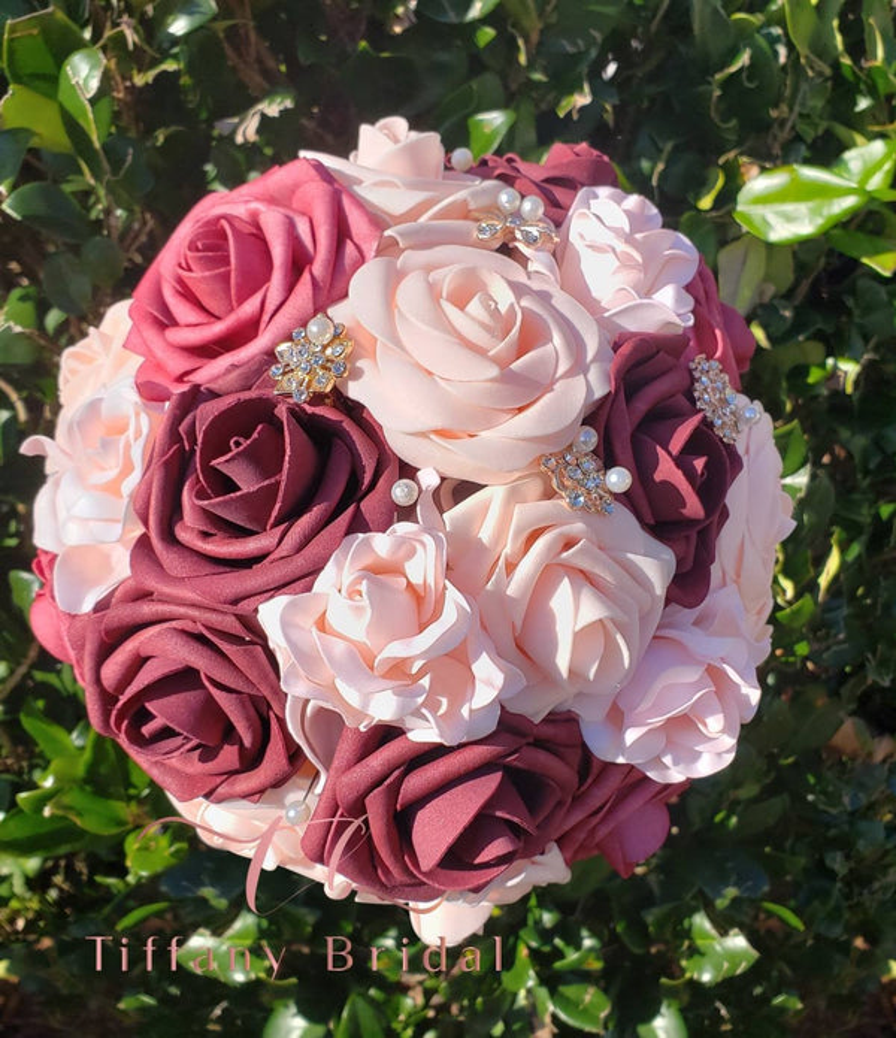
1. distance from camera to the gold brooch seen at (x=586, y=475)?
It's 40.4 centimetres away.
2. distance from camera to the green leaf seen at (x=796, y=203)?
It's 53.2 centimetres away.
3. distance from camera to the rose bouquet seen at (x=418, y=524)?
It's 39.5 centimetres away.
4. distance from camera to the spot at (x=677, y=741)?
It's 43.2 centimetres away.
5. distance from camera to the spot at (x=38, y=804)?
It's 53.7 centimetres away.
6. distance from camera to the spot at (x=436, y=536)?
It's 38.9 centimetres away.
